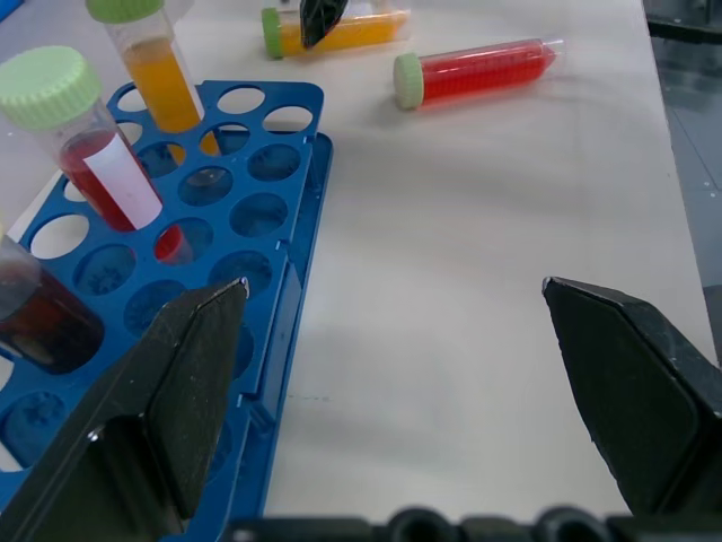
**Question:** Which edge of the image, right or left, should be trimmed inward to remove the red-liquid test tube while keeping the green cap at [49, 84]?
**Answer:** right

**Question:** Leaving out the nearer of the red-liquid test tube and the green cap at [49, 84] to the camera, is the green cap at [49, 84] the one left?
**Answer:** no

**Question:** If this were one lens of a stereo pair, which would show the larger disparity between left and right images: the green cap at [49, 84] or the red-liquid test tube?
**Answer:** the green cap

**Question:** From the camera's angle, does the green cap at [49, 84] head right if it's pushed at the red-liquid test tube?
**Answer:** yes

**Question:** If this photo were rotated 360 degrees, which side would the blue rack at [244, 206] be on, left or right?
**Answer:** left

